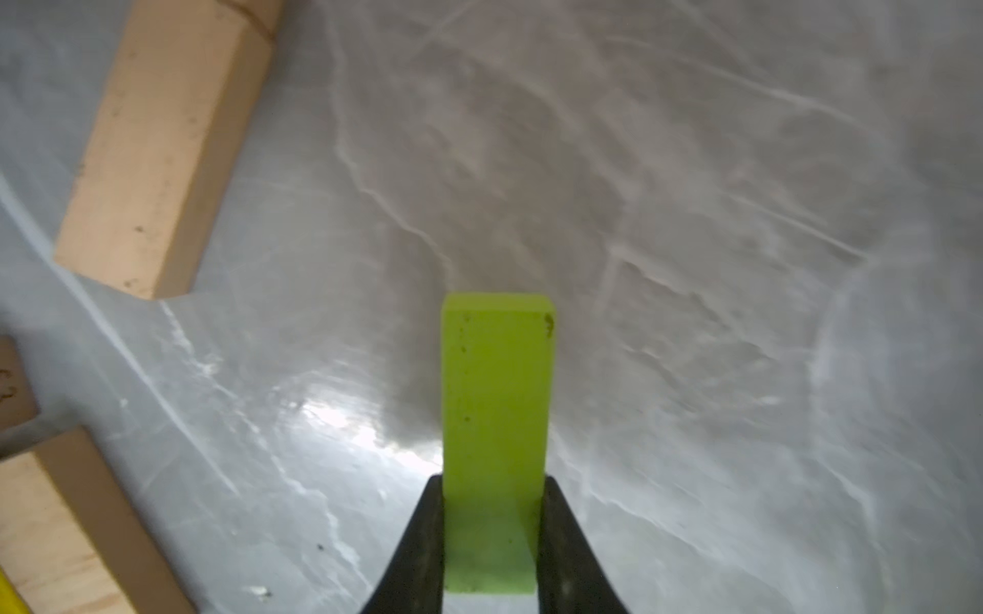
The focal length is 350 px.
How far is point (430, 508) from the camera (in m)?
0.074
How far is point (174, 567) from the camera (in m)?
0.119
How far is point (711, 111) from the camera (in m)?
0.120
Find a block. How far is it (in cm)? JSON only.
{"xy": [496, 329], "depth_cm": 7.1}
